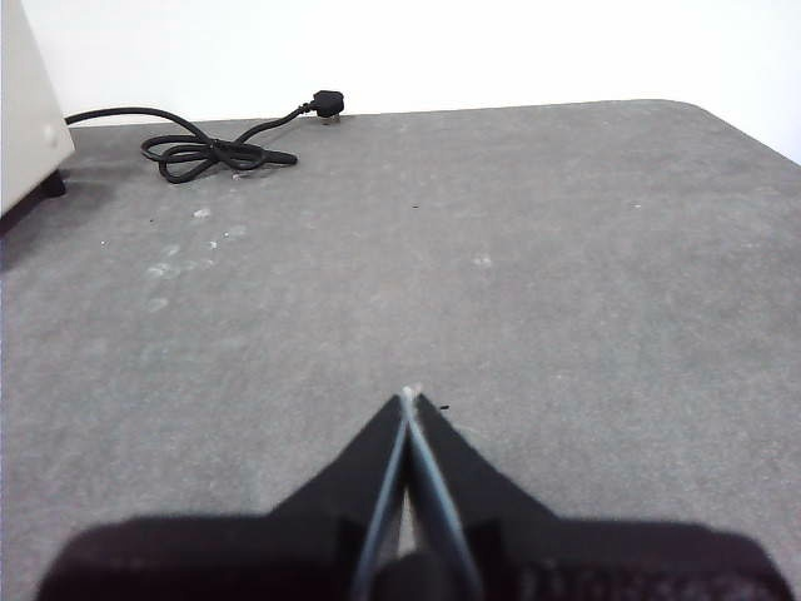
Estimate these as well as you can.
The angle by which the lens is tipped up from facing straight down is 56 deg.
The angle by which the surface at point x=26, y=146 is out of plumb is 1 deg.
